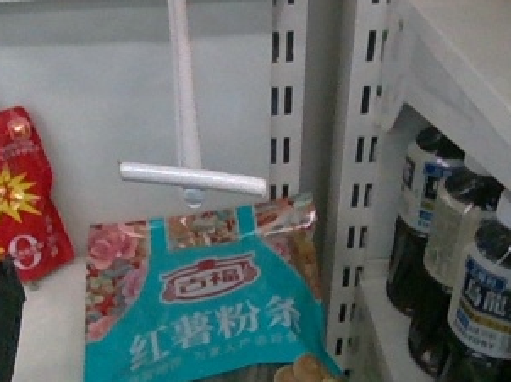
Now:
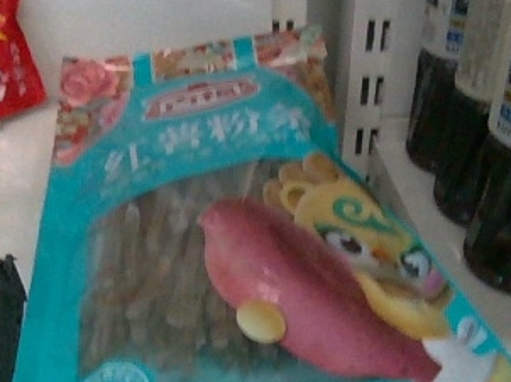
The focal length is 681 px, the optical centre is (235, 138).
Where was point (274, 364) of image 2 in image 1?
out of view
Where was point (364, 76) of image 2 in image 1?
[350, 226]
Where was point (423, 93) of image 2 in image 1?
[400, 251]
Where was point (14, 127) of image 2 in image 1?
[49, 283]
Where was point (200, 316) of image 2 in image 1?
out of view
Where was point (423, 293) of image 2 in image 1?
out of view
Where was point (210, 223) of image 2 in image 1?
out of view
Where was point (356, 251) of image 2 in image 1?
out of view
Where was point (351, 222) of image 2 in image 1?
out of view
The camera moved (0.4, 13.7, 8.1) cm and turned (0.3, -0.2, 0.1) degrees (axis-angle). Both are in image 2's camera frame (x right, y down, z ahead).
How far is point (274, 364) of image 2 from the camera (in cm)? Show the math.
In image 1: out of view, so can't triangulate
Depth ≈ 25.4 cm
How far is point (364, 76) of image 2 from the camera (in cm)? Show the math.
In image 1: (350, 226)
Lens distortion: small
With the camera's turn undone = (350, 226) rotated by (-0.3, 0.2, -0.1) degrees = (353, 229)
Parallax in y = 229 - 76 = 153 px
Pixels from centre = 229 - 138 = 91 px
Depth = (focal length × move down - pixels from centre × move ahead) / parallax = (681 × 13.7 - 91 × 8.1) / 153 = (9329.7 - 737.1) / 153 = 8592.6 / 153 = 56.2 cm
